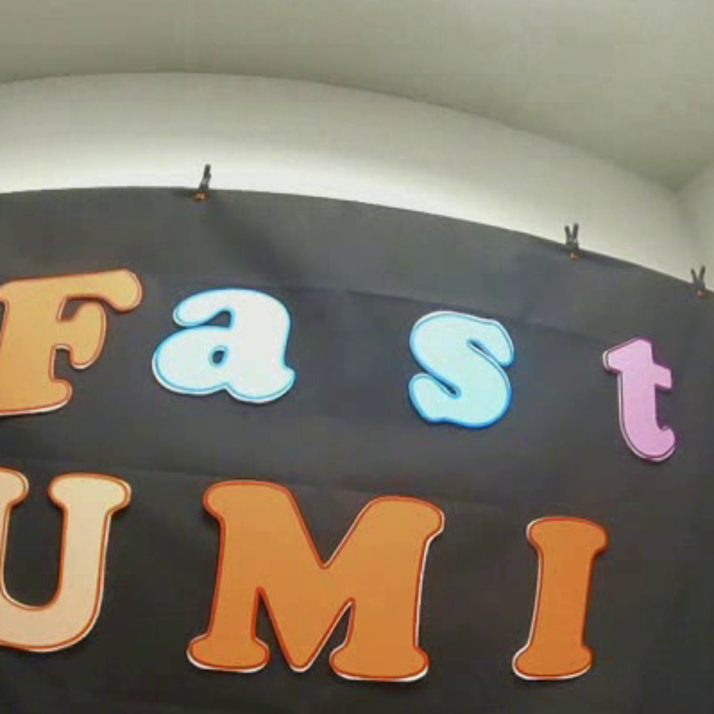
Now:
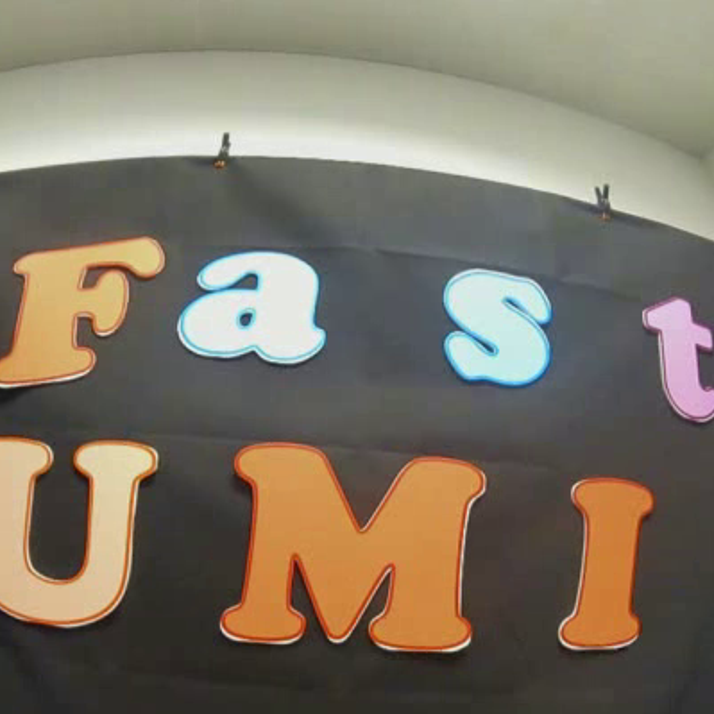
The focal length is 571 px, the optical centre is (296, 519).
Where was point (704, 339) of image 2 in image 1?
[663, 379]
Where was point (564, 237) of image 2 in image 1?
[531, 277]
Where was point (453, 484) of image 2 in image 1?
[413, 522]
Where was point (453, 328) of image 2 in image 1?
[418, 370]
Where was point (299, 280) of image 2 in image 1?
[271, 318]
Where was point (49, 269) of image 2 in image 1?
[29, 298]
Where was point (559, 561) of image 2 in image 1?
[514, 595]
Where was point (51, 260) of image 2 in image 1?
[31, 289]
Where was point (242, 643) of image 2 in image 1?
[208, 670]
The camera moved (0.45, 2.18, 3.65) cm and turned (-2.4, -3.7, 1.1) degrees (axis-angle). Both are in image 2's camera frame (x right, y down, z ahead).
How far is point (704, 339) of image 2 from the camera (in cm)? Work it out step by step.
In image 1: (663, 379)
Lens distortion: too large to triangulate
Depth by eye ≈ 81.4 cm
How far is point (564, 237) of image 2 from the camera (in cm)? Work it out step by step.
In image 1: (531, 277)
Lens distortion: too large to triangulate
Depth by eye ≈ 84.5 cm
